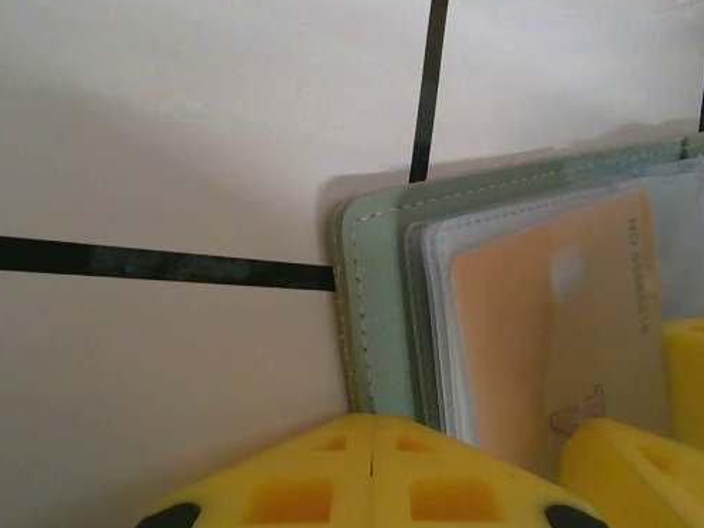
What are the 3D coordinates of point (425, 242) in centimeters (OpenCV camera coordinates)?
(1.2, -0.3, 8.7)

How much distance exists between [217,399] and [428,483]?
32 millimetres

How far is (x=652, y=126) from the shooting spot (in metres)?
0.138

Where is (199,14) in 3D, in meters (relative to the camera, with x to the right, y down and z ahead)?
(-0.021, -0.034, 0.075)

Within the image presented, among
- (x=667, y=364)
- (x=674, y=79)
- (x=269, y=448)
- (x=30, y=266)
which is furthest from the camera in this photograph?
(x=674, y=79)

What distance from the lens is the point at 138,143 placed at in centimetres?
7.2

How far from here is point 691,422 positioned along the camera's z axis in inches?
4.70

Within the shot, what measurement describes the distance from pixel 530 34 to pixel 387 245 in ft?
0.185

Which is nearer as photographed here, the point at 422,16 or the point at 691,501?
the point at 691,501

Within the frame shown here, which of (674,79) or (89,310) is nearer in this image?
(89,310)

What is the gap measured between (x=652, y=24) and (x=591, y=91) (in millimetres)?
31

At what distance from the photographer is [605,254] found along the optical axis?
107 millimetres

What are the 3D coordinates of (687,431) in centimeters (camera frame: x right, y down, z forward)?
(7.3, 3.6, 12.0)

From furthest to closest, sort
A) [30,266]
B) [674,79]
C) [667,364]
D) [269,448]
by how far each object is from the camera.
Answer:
1. [674,79]
2. [667,364]
3. [269,448]
4. [30,266]

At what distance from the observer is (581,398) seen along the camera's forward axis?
10.5cm

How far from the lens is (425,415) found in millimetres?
93

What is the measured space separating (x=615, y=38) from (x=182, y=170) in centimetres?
10.6

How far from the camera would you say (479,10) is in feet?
0.336

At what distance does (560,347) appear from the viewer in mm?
101

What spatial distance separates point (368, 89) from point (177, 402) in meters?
0.056

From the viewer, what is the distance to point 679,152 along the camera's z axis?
138 mm

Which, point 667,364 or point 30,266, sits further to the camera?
point 667,364

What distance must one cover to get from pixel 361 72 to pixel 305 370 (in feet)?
0.160
